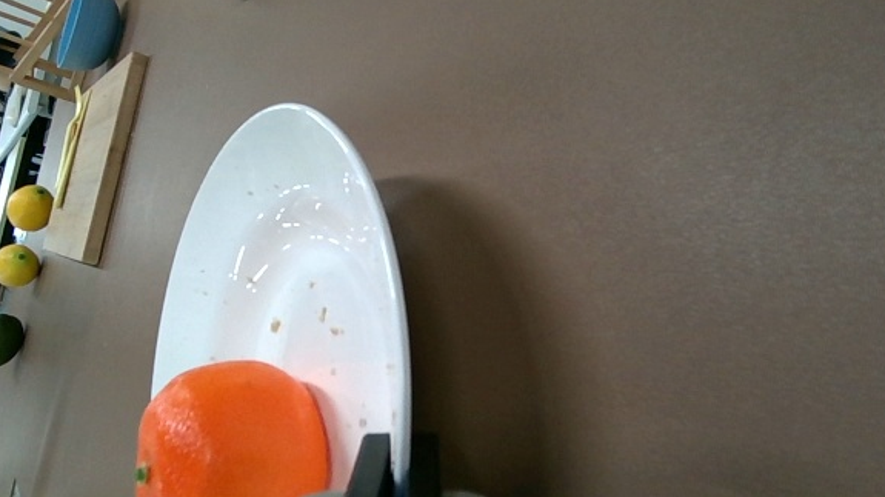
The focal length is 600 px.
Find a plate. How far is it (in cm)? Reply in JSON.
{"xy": [283, 274], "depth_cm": 26.7}
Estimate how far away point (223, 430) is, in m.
0.200
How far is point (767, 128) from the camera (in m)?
0.131
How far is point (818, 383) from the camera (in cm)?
11.4
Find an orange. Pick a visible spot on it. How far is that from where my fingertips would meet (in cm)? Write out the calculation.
Where the fingertips would meet: pixel (404, 471), depth ≈ 16.4 cm
Orange: pixel (233, 437), depth ≈ 20.0 cm
Forward = object depth − fingertip depth = 20.0 − 16.4 = 3.6 cm
Right of the fingertips ≈ -6.0 cm
Down from the fingertips ≈ 0.2 cm
Straight-line distance = √(forward² + right² + down²) = √(3.6² + (-6.0)² + 0.2²) = 7.0 cm
